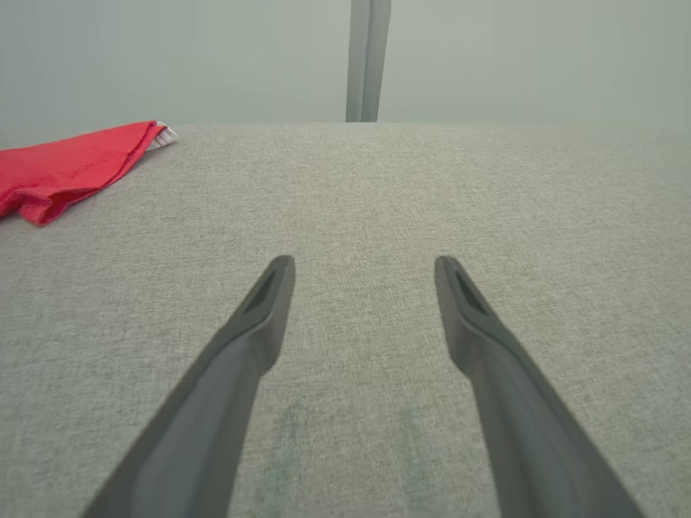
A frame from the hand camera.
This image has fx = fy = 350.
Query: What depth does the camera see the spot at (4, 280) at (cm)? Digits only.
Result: 18.3
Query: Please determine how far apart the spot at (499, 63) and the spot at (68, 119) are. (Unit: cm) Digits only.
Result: 81.5
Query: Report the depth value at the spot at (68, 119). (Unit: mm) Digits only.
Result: 600
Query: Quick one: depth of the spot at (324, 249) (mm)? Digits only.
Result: 213
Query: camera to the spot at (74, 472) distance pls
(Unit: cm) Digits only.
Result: 12.7
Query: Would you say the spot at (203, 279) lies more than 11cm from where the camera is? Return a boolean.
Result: true
